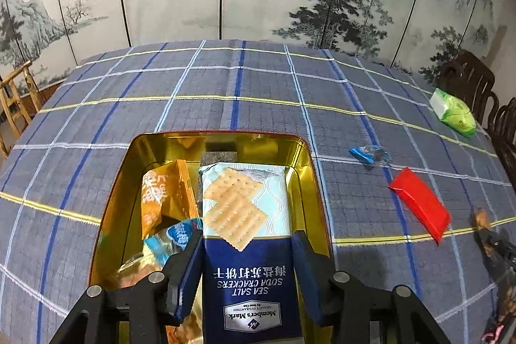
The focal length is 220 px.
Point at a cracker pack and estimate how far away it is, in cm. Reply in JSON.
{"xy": [251, 317], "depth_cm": 8.7}
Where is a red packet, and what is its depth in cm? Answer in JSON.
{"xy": [408, 185], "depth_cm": 23.2}
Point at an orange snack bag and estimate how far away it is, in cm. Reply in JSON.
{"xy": [166, 192], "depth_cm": 18.0}
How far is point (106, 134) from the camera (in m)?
0.27
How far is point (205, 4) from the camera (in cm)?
74.8
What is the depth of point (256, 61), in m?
0.41
